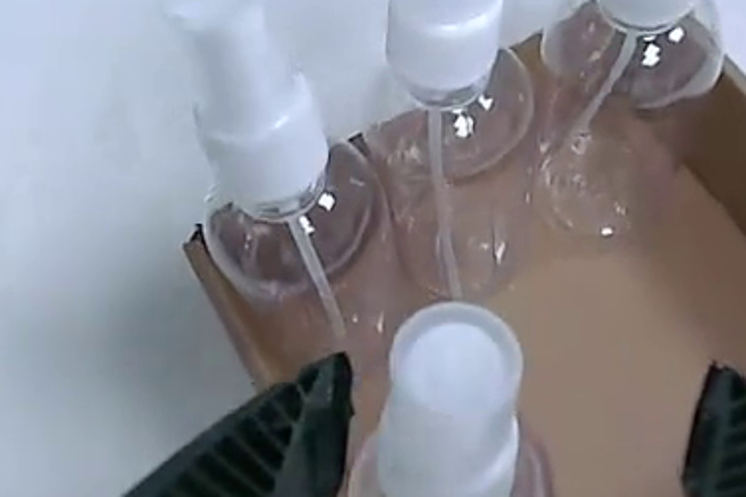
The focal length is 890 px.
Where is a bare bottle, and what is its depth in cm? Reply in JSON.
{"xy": [634, 52], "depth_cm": 21.0}
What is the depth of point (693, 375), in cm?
27.3
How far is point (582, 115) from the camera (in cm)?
24.1
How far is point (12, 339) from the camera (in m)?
0.286
